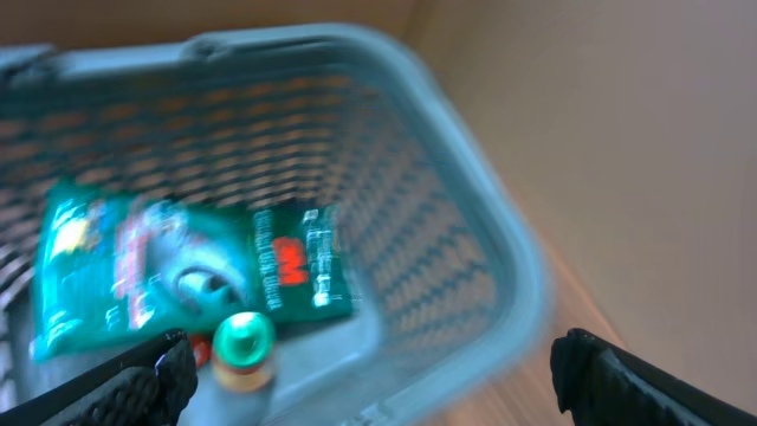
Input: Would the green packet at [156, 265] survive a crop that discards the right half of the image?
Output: Yes
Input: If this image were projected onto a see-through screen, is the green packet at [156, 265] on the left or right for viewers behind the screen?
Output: Right
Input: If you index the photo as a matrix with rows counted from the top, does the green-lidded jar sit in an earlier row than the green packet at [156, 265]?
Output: No
